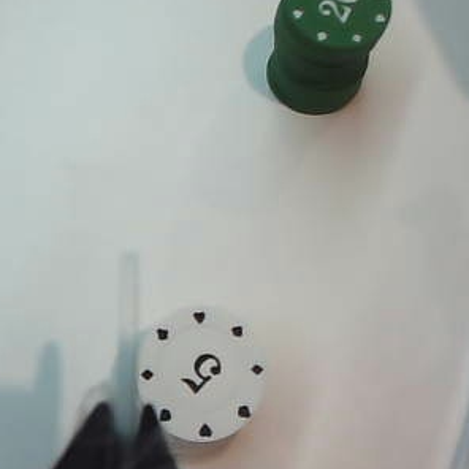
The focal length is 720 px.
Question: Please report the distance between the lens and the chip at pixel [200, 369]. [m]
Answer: About 0.21 m

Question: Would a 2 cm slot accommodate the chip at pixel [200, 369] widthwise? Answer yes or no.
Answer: No

